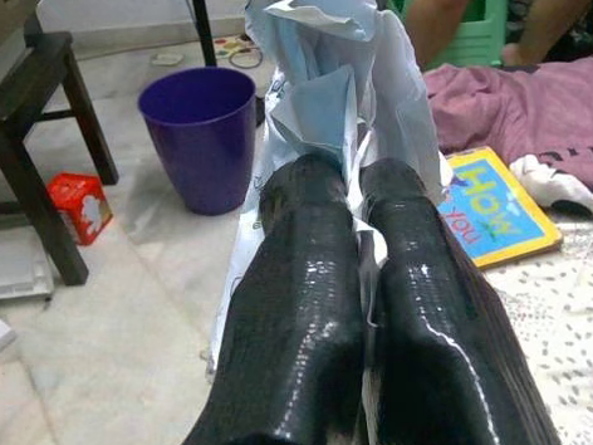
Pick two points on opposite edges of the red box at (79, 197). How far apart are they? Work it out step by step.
Real size ≈ 15.9 cm
Edge pixels: (64, 172), (101, 232)
Apparent size = sqrt((101 - 64)^2 + (232 - 172)^2) = 70 px
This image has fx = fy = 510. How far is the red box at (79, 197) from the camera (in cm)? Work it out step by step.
Distance = focal length * real size / apparent size = 510 * 15.9 / 70 = 115.8 cm
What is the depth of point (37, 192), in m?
0.93
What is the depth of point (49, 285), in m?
1.03
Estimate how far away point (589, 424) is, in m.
0.41
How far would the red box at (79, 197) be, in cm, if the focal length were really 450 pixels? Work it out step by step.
Distance = focal length * real size / apparent size = 450 * 15.9 / 70 = 102.2 cm
